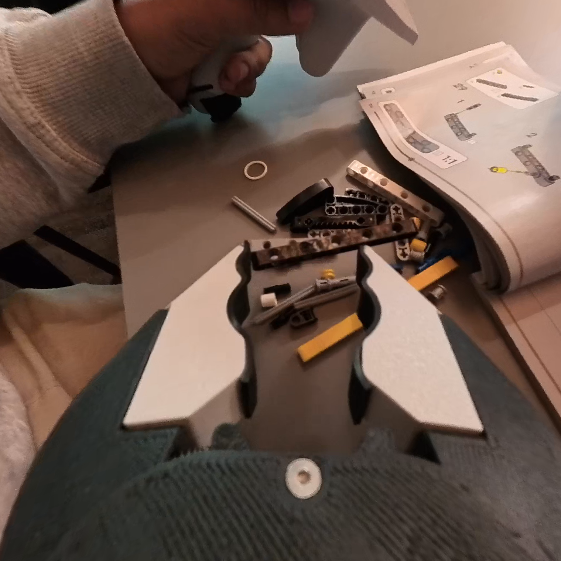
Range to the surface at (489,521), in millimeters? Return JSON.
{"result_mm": 44}

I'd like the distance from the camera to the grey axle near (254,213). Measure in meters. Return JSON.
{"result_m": 0.197}

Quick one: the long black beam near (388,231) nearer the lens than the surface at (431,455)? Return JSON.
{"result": false}

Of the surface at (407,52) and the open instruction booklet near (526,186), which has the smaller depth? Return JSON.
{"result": "open instruction booklet near (526,186)"}

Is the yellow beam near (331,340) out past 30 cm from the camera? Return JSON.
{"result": false}

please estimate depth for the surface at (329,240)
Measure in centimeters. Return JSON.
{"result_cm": 15.3}

